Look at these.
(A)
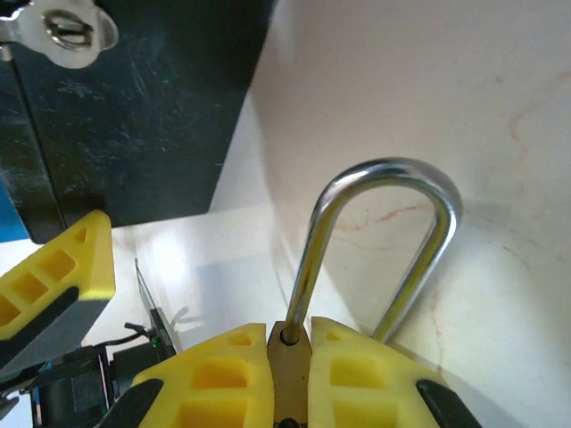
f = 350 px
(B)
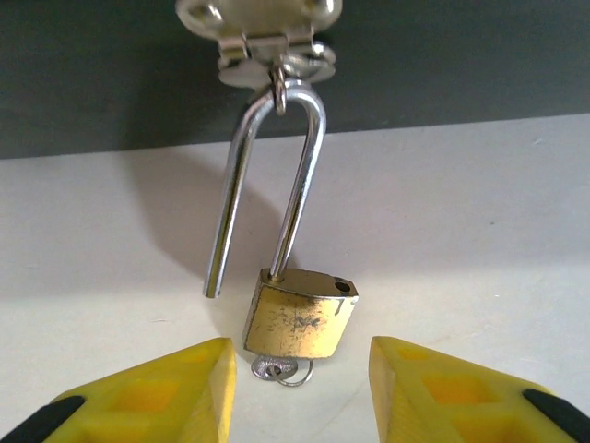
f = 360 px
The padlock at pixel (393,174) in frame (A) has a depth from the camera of 5.6 centimetres.
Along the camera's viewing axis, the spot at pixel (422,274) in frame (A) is 6.8 centimetres out.
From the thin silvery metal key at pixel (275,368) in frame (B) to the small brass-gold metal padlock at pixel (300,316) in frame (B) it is 3.0 centimetres.
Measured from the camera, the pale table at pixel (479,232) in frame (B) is 12.4 centimetres away.
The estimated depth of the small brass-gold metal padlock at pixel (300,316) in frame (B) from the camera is 10.6 centimetres.
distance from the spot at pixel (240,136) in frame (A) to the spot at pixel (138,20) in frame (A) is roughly 5.9 centimetres
